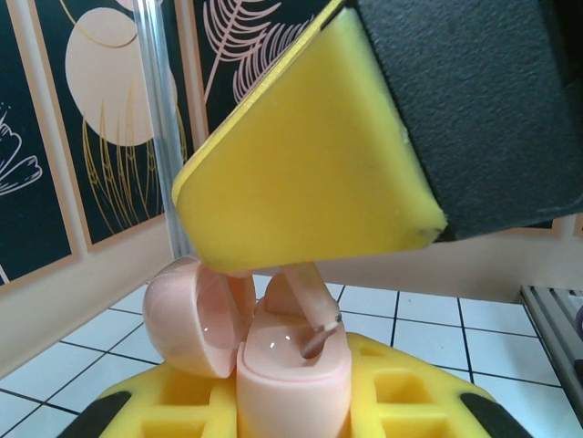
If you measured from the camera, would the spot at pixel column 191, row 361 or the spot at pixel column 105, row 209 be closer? spot at pixel column 191, row 361
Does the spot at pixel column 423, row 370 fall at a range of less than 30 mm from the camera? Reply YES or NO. NO.
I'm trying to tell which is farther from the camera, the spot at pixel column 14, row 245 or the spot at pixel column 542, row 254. spot at pixel column 542, row 254
